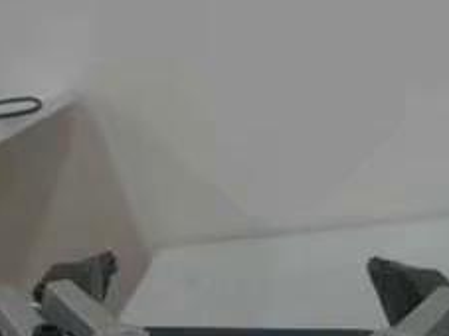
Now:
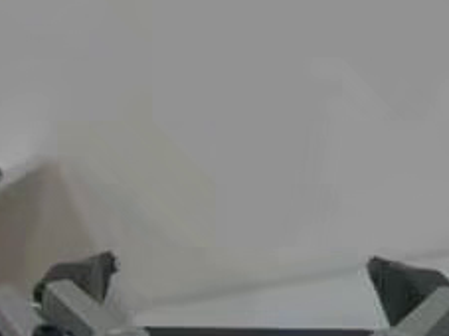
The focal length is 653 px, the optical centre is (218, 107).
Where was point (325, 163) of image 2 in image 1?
[356, 114]
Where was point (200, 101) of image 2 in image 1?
[236, 46]
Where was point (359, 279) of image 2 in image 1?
[381, 230]
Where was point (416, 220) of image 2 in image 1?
[442, 176]
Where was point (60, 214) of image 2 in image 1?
[91, 149]
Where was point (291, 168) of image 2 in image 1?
[322, 118]
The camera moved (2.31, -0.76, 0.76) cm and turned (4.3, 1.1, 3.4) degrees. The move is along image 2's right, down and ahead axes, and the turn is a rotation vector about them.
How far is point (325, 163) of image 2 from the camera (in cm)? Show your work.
In image 1: (356, 114)
Lens distortion: small
Corrected for the turn = (356, 114) rotated by (-4.3, -1.1, -3.4) degrees = (345, 155)
Parallax in x = 345 - 325 = 20 px
Pixels from centre = 345 - 218 = 127 px
Depth = (focal length * move right - pixels from centre * move ahead) / parallax = (653 * 2.31 - 127 * 0.76) / 20 = (1508.43 - 96.52) / 20 = 1411.91 / 20 = 70.6 cm
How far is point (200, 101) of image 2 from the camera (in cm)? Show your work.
In image 1: (236, 46)
Lens distortion: small
Corrected for the turn = (236, 46) rotated by (-4.3, -1.1, -3.4) degrees = (221, 95)
Parallax in x = 221 - 200 = 21 px
Pixels from centre = 221 - 218 = 3 px
Depth = (focal length * move right - pixels from centre * move ahead) / parallax = (653 * 2.31 - 3 * 0.76) / 21 = (1508.43 - 2.28) / 21 = 1506.15 / 21 = 71.7 cm
